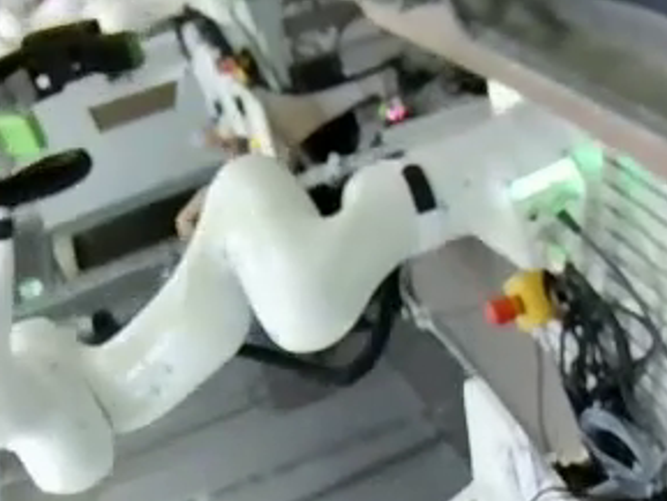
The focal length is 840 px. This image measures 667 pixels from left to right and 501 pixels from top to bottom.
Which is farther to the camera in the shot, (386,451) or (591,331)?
(386,451)

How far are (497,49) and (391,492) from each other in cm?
352.2

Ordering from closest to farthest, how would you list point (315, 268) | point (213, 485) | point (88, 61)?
point (88, 61) → point (315, 268) → point (213, 485)

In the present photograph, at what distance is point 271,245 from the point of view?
32.18 inches

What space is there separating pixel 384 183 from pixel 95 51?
17.40 inches

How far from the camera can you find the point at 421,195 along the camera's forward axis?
35.53 inches

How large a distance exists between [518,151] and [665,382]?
0.299 metres

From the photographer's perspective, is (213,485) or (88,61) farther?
(213,485)

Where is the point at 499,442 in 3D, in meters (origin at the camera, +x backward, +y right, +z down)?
(-1.170, 0.241, 0.266)

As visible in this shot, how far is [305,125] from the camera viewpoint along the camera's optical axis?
9.005 feet

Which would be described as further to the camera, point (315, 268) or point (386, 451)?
point (386, 451)

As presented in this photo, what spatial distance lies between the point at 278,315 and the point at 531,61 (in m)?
0.395

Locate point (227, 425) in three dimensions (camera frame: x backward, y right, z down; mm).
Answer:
(-4258, -542, 899)

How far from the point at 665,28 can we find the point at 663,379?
1.716 feet

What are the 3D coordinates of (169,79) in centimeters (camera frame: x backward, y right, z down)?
(-317.4, -61.1, -66.8)

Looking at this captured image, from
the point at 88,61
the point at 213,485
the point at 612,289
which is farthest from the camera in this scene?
the point at 213,485

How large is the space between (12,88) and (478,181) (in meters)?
0.561

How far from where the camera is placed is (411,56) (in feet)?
8.430

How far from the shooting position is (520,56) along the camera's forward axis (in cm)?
53.2

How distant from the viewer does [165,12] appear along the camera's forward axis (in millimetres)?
2394

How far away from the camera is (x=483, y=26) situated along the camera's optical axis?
58.1 cm

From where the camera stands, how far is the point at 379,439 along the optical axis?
4.134 m

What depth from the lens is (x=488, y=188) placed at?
3.000 feet
